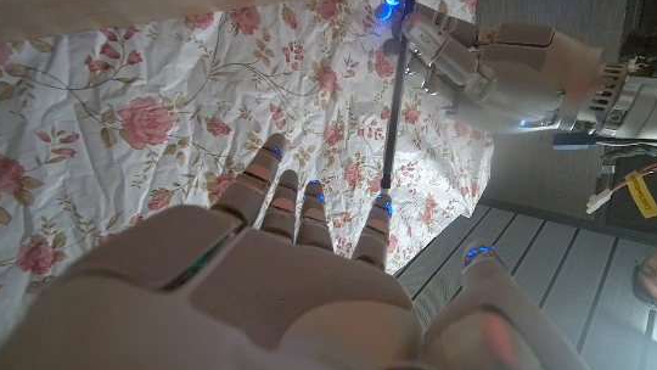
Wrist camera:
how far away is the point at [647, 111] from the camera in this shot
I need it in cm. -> About 18.4 centimeters from the camera.
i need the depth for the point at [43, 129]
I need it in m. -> Roughly 0.443 meters from the viewpoint.
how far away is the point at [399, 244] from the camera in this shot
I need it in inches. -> Around 37.5 inches.
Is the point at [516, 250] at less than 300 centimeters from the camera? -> Yes.
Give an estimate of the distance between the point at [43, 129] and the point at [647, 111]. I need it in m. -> Around 0.711 meters, point to point.
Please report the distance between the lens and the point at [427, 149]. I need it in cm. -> 91.2 centimeters or so.
